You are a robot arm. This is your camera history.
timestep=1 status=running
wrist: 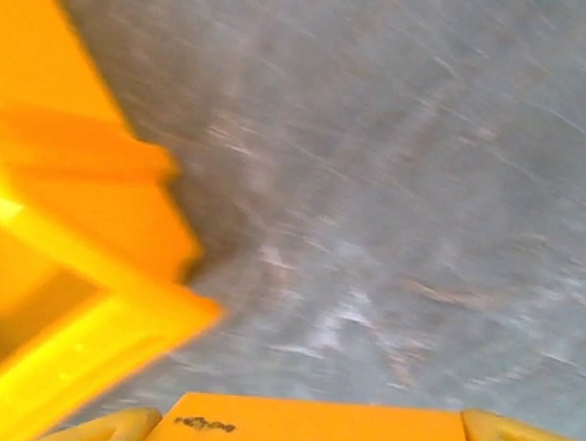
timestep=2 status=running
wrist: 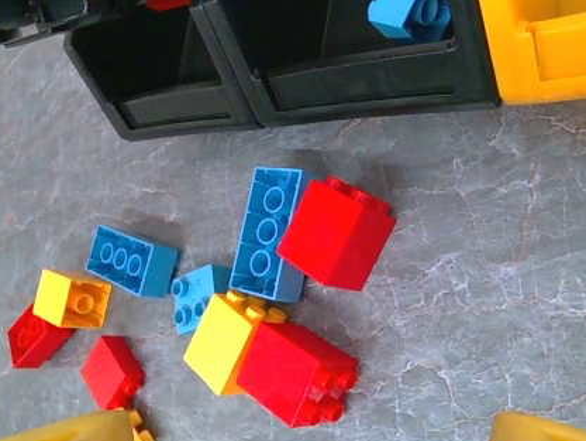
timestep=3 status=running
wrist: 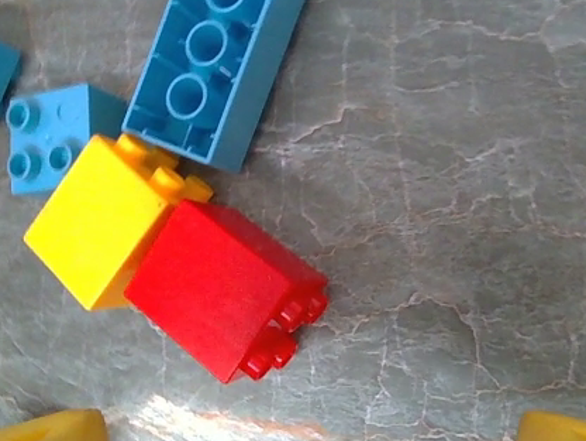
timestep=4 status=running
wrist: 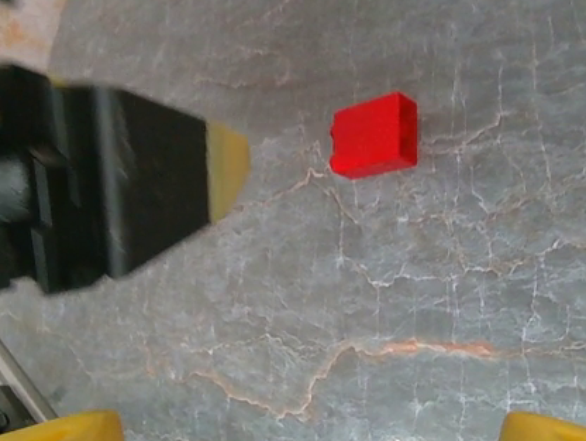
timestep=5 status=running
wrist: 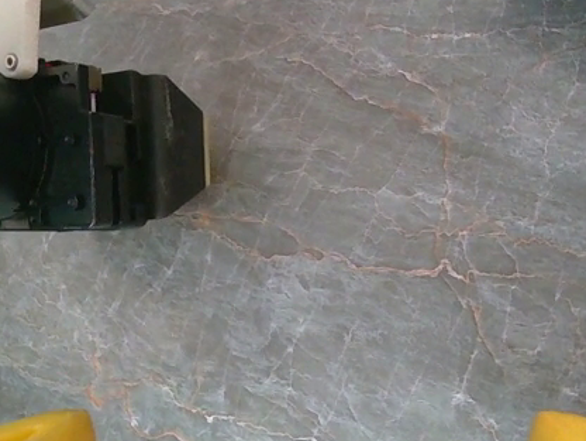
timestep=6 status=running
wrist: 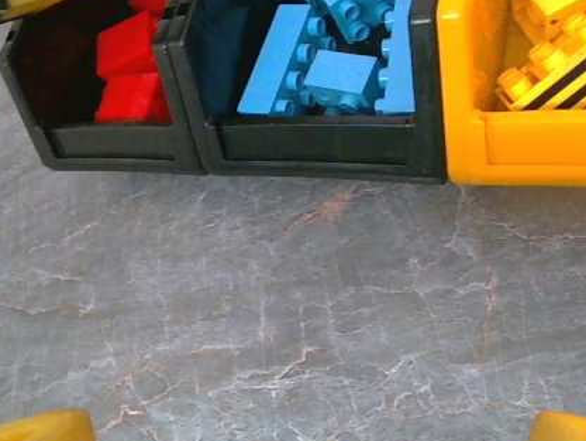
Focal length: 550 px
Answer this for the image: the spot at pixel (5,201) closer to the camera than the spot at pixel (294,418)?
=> nope
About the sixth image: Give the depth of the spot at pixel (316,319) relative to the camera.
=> 25.7cm
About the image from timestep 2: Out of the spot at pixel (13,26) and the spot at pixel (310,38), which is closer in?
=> the spot at pixel (13,26)
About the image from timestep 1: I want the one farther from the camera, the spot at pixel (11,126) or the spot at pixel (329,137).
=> the spot at pixel (329,137)
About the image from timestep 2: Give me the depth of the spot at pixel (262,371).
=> 24.6cm
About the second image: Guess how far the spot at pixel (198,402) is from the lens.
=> 31.1cm
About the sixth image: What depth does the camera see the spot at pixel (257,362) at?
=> 26.2cm
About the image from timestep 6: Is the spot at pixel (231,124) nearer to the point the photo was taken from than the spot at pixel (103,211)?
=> yep
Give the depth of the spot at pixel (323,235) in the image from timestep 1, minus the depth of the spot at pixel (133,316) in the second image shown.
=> -18.9cm
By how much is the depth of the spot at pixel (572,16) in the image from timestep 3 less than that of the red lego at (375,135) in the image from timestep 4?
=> 10.6cm
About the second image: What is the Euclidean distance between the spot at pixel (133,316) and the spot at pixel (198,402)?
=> 8.2cm
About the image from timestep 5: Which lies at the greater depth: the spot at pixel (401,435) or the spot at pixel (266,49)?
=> the spot at pixel (266,49)
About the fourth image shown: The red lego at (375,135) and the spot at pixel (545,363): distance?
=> 12.0cm
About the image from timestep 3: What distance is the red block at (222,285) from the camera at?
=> 13.9cm
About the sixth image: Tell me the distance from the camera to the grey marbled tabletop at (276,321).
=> 26.5cm
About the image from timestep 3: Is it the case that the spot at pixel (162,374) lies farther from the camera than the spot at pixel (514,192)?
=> yep
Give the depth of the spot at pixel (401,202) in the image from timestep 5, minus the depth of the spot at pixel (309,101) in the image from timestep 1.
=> 7.6cm
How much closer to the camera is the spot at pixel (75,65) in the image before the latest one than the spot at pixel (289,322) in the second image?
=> 6.7cm
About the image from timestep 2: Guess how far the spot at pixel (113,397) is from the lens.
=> 33.4cm
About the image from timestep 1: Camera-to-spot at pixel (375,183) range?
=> 16.5cm
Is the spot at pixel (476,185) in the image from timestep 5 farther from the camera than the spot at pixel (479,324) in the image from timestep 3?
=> yep
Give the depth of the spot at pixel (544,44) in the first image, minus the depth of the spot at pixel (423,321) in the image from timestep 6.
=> -8.9cm
